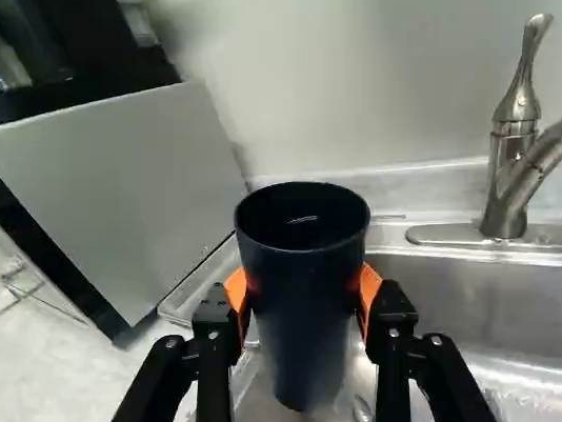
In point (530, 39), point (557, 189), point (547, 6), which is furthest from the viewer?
point (557, 189)

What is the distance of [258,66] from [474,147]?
1.383ft

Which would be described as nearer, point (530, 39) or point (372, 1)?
point (530, 39)

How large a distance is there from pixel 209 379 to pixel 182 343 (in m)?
0.028

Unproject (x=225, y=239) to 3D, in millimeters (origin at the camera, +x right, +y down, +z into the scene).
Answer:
(-119, 63, 553)

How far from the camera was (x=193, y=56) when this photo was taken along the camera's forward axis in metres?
0.571

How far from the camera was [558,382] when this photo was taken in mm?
315

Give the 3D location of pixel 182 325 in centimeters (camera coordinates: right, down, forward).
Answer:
(-15.3, 18.0, 39.6)

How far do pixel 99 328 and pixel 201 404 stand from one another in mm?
349

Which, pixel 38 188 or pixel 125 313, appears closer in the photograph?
pixel 38 188

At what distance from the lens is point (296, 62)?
0.475 metres

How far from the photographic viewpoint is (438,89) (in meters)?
0.390

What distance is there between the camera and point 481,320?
362 mm

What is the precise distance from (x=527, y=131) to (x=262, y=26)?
445 mm

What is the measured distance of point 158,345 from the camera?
0.119 m

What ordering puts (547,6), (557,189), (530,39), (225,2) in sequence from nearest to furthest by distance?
(530,39), (547,6), (557,189), (225,2)

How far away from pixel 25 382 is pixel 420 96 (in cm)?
78.1

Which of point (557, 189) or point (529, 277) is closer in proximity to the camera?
point (529, 277)

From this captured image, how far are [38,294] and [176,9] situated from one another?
29.83 inches

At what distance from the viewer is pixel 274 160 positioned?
607 mm

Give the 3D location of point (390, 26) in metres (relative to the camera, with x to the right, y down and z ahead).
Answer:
(0.167, -0.279, 0.383)

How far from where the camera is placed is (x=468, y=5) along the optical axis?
0.329 metres

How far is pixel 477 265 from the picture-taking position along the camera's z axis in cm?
33.6
